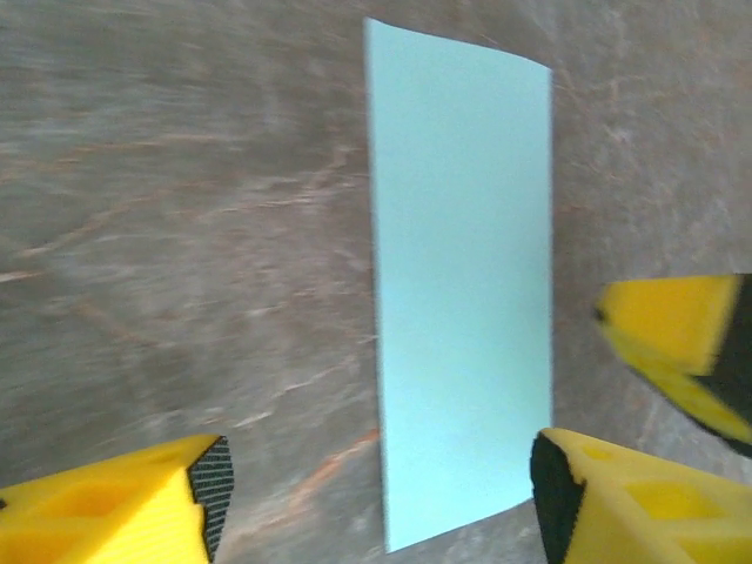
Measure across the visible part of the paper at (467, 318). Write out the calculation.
Physical span ~ 20.0 cm
Endpoints: (457, 43), (475, 519)
Span in the image = sqrt((475 - 457)**2 + (519 - 43)**2) = 476 px
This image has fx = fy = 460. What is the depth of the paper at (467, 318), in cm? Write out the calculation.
Distance from the camera = focal length * physical span / span in the image = 460 * 20.0 / 476 = 19.3 cm
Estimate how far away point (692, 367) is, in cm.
14.3
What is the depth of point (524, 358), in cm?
21.6
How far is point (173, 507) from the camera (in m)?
0.073
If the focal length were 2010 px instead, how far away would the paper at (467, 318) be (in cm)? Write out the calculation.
Distance from the camera = focal length * physical span / span in the image = 2010 * 20.0 / 476 = 84.5 cm
